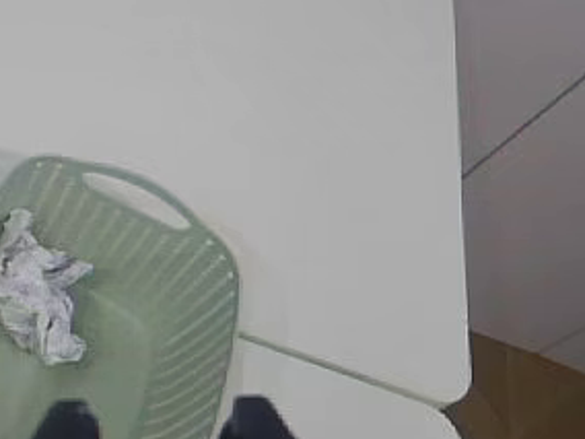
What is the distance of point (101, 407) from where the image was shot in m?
0.590

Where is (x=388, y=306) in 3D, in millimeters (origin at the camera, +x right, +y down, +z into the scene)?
(68, 63, 746)

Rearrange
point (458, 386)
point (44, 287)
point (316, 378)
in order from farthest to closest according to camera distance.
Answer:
point (458, 386) > point (316, 378) > point (44, 287)

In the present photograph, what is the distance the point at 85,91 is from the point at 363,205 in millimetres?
230

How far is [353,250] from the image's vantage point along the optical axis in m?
0.756

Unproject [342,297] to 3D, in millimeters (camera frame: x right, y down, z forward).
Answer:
(35, 56, 728)

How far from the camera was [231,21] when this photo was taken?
0.819 metres

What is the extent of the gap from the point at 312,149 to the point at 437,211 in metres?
0.114

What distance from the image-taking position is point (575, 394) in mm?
1805

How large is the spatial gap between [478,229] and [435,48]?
65.8 cm

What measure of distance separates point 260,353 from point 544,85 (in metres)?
0.755

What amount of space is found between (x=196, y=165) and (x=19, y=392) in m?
0.226

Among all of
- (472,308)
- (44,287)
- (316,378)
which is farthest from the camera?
(472,308)

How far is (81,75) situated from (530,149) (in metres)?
0.825

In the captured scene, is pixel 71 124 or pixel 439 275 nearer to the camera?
pixel 71 124

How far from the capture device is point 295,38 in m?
0.846

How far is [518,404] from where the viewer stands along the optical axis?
1729 mm

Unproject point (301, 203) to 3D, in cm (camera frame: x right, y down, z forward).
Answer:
(0.7, -1.2, 75.6)

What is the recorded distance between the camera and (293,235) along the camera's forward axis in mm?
735

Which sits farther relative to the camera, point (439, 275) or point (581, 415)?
point (581, 415)

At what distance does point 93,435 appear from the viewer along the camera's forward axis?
10.1 cm

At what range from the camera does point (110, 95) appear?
716 mm

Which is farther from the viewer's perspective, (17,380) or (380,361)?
(380,361)
